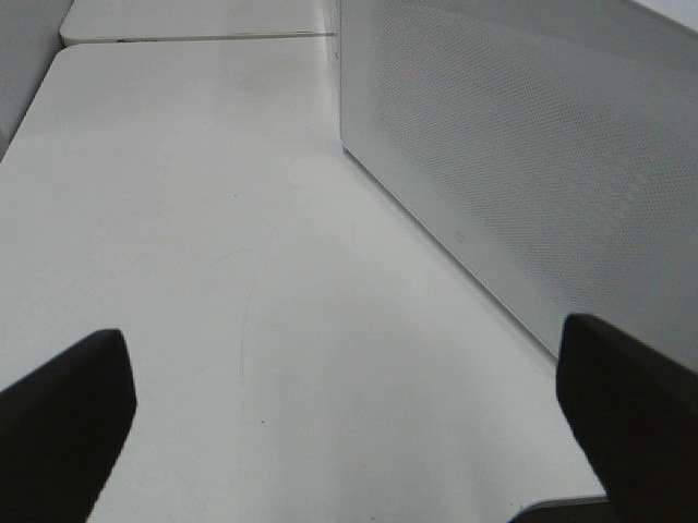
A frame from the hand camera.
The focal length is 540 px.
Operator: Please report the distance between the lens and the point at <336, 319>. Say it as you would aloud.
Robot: Forty-two centimetres.
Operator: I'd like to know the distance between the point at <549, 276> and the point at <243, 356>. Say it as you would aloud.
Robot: Twenty-two centimetres.
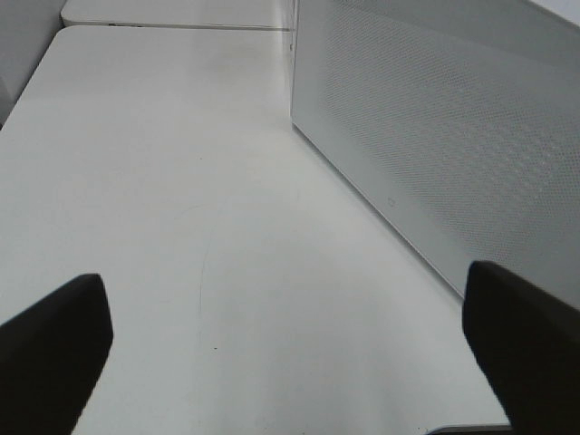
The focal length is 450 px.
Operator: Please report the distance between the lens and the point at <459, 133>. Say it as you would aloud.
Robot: Thirty-three centimetres.
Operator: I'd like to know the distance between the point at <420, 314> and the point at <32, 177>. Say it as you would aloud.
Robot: Forty-two centimetres.
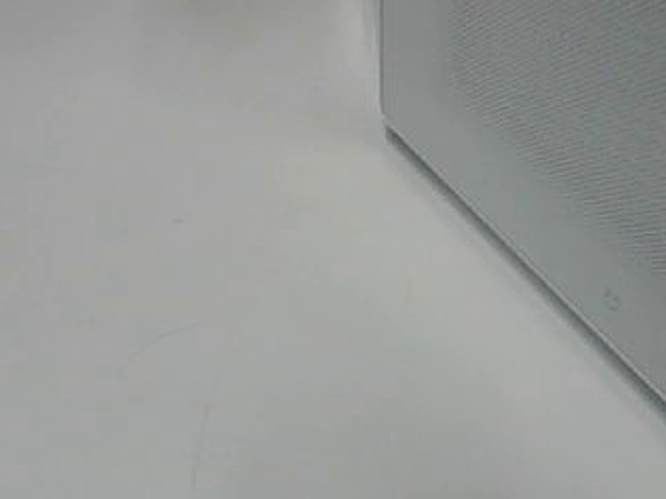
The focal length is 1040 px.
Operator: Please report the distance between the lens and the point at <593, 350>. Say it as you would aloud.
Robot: Forty-five centimetres.
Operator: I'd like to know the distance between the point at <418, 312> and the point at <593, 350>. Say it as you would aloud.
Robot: Eight centimetres.
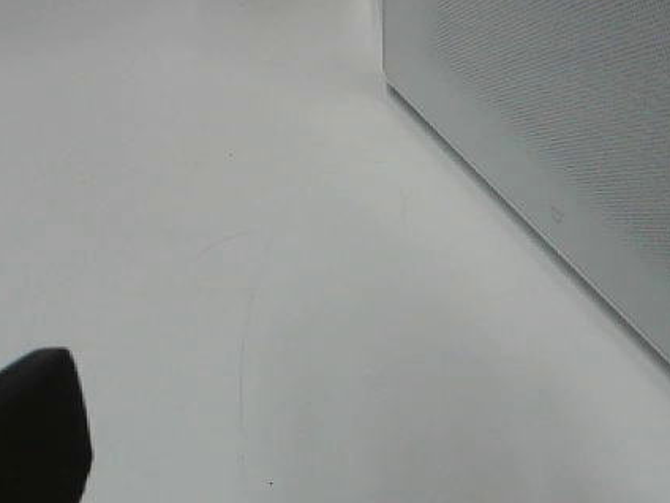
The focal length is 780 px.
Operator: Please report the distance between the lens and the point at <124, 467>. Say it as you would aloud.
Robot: Thirty-nine centimetres.
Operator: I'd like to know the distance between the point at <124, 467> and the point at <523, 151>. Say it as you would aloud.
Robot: Twenty-six centimetres.
